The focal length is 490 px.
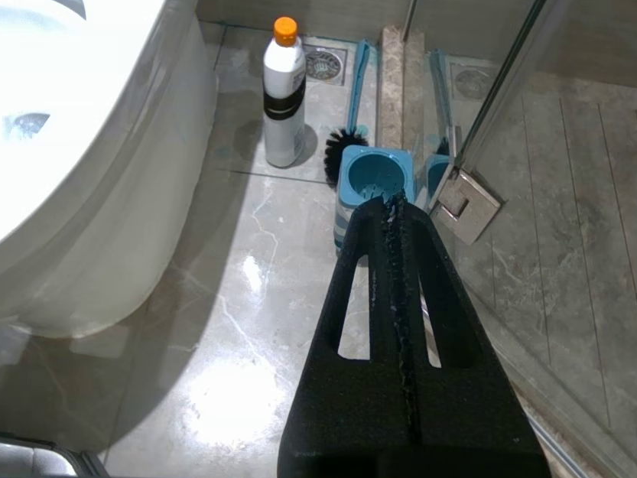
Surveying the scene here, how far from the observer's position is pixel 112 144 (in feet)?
1.418

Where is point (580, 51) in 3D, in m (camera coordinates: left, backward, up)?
(-0.190, -0.344, 0.136)

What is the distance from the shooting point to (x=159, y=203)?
0.719 meters

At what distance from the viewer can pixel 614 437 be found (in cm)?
65.9

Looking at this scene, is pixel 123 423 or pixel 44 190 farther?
pixel 123 423

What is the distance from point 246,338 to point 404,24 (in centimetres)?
66.3

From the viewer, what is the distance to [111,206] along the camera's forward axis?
1.838ft

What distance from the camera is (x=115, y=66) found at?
1.422ft

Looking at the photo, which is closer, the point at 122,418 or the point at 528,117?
the point at 528,117

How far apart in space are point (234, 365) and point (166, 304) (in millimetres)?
140

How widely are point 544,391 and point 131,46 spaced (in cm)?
66.7

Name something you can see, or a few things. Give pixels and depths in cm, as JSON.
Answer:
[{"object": "blue-grey brush holder", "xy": [375, 180], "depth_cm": 72.3}, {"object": "toilet brush", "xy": [349, 116], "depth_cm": 91.5}, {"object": "cleaner", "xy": [284, 92], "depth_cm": 72.6}]

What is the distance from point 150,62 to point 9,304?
25.1 centimetres

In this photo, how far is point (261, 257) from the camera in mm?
793

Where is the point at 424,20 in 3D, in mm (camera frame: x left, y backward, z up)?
(-189, -865, 392)

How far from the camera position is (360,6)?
0.934m

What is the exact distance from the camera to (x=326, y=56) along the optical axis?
98.3cm
